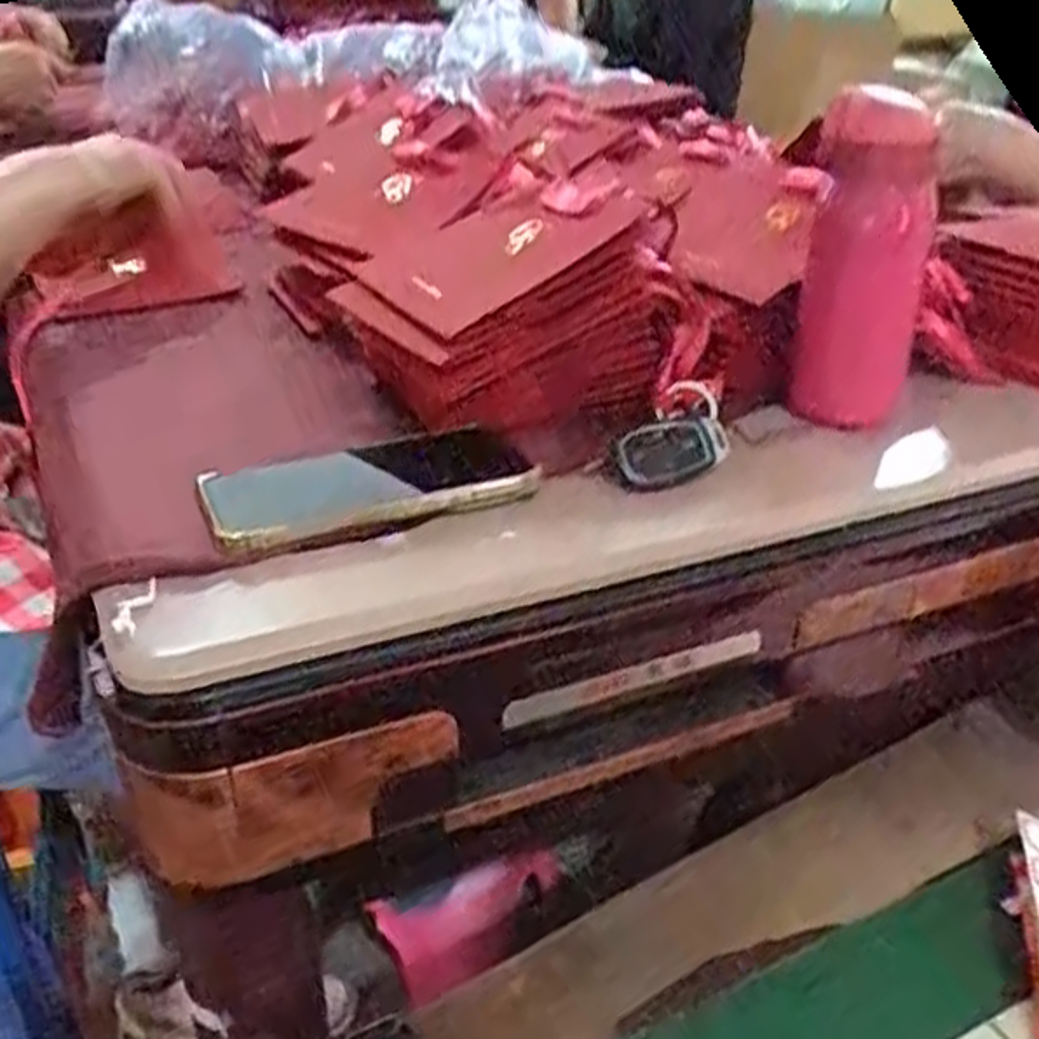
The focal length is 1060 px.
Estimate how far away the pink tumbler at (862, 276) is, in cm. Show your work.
Opposite edges: (888, 85), (844, 427)
Real size: about 19.2 cm
Size in the image = sqrt((888 - 844)^2 + (427 - 85)^2) = 345 px
Depth = focal length * real size / size in the image = 1060 * 19.2 / 345 = 59.0 cm
